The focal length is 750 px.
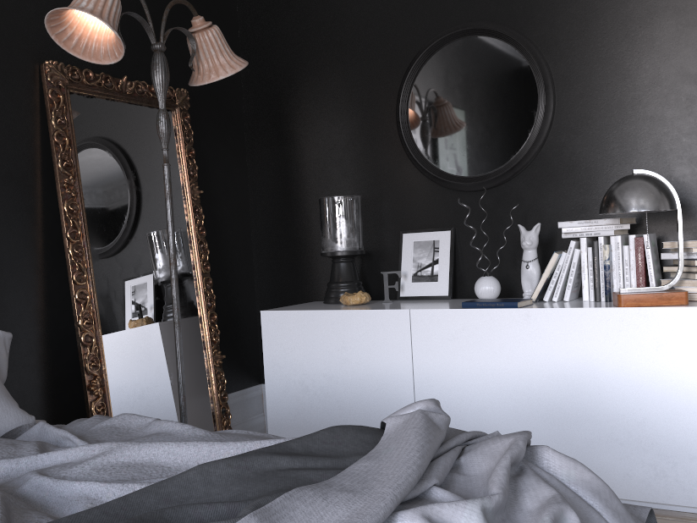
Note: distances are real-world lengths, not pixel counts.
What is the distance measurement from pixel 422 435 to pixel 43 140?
2.69 m

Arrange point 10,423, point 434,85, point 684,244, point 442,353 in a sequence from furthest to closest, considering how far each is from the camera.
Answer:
point 434,85 > point 442,353 > point 684,244 > point 10,423

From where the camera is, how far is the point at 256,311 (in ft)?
16.5

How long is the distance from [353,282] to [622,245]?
154 cm

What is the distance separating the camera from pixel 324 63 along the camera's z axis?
4.66 meters

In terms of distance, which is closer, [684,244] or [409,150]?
[684,244]

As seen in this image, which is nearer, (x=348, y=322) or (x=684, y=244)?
(x=684, y=244)

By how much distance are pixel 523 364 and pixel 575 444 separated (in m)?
0.42

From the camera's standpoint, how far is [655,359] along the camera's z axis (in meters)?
3.14

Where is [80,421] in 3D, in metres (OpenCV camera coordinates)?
(-0.89, 0.53, 2.49)

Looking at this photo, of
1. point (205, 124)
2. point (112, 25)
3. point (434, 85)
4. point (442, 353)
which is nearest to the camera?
point (112, 25)

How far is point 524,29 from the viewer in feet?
13.2

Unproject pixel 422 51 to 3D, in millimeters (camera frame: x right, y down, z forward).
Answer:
(420, -1192, 4274)

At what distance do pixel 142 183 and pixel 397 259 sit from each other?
1.51 m

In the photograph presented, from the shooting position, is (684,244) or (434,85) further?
(434,85)

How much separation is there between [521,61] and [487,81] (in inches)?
8.2

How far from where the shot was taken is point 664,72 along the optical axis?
3679 millimetres

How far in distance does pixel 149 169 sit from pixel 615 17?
8.43 feet

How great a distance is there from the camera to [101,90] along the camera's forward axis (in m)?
3.89

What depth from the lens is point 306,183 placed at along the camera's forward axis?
4772 millimetres

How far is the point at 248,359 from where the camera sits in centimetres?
493

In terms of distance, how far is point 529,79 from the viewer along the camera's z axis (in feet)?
13.1

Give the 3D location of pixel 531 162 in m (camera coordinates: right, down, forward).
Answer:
(0.99, -0.53, 4.04)
